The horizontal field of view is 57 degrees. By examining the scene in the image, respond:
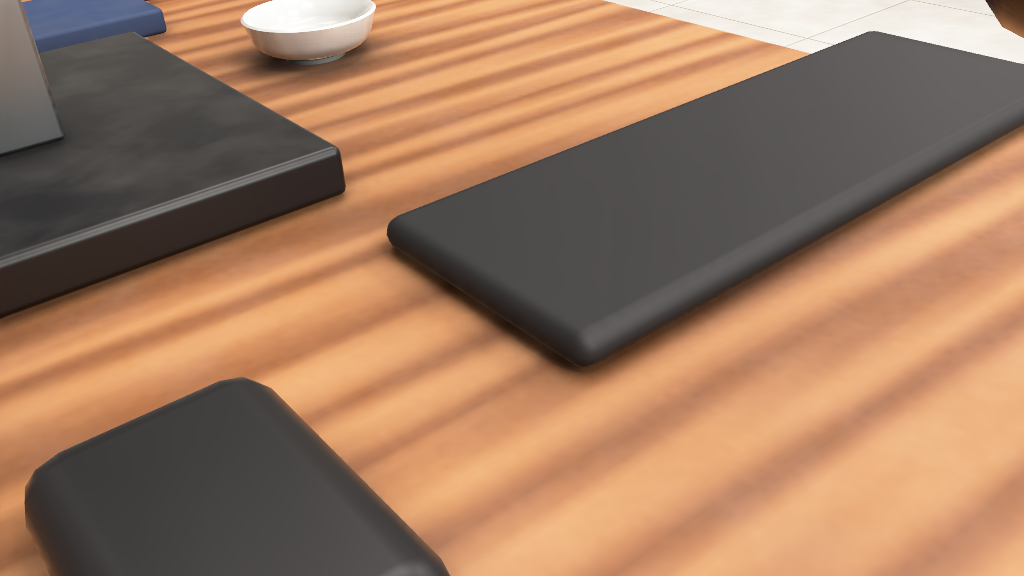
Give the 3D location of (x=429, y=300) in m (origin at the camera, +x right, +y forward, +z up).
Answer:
(-0.038, 0.432, -0.006)

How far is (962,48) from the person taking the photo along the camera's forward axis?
292.4 centimetres

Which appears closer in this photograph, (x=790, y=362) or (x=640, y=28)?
(x=790, y=362)

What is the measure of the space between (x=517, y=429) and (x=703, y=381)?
0.254 feet

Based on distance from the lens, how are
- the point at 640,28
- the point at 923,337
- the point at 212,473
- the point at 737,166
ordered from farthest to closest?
the point at 640,28 → the point at 737,166 → the point at 923,337 → the point at 212,473

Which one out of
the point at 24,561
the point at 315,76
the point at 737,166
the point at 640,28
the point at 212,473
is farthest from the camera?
the point at 640,28

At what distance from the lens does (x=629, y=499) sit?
319 mm

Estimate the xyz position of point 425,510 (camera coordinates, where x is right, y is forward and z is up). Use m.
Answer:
(-0.029, 0.320, -0.076)

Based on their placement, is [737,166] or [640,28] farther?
[640,28]

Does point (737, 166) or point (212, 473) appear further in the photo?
point (737, 166)

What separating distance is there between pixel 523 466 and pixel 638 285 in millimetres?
104

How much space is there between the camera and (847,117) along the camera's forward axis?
0.542 m

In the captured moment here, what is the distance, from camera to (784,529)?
30.4cm

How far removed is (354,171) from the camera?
0.557m

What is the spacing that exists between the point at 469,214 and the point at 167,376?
6.28 inches

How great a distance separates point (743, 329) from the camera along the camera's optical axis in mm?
400

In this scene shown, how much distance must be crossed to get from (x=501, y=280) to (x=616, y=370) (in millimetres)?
67

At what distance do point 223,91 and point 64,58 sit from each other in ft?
0.535

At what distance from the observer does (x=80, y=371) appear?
1.310 feet

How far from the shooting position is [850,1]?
11.192 feet

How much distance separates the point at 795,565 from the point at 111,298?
330mm

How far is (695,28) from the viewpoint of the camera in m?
0.757

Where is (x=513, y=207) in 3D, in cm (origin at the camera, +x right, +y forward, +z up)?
(0.1, 46.8, 4.0)
